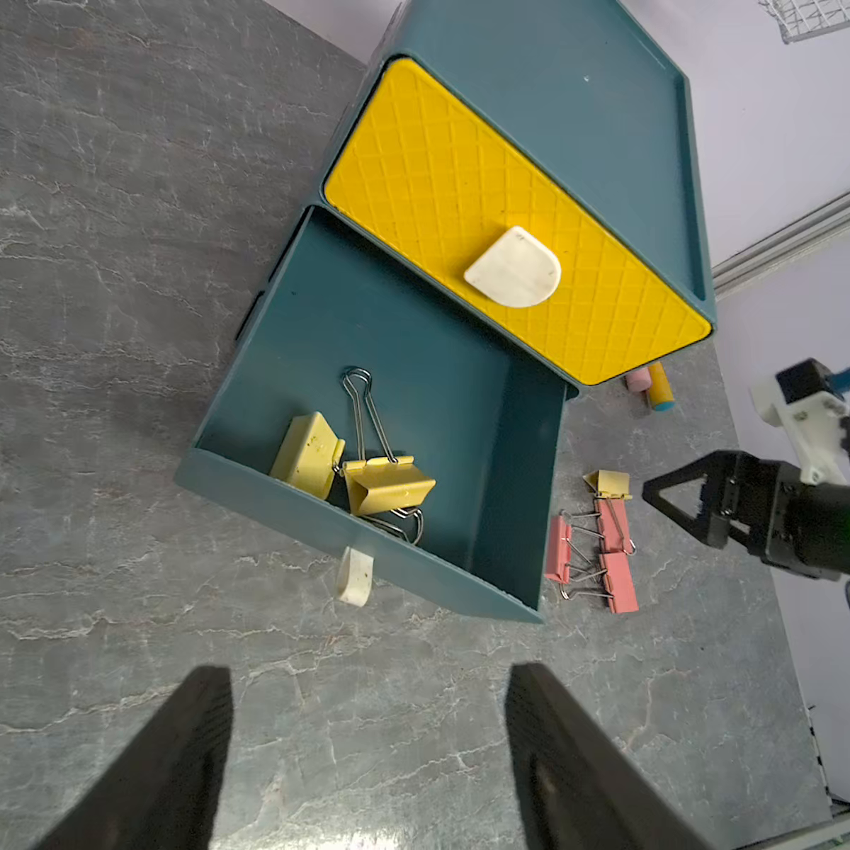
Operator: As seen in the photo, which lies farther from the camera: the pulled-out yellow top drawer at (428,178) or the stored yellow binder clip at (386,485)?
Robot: stored yellow binder clip
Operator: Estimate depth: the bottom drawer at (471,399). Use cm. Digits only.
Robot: 32.6
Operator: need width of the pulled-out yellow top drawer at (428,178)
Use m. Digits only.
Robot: 0.064
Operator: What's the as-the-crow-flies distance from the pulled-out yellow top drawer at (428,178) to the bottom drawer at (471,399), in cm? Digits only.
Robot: 15.9
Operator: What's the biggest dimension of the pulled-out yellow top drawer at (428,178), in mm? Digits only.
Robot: 177
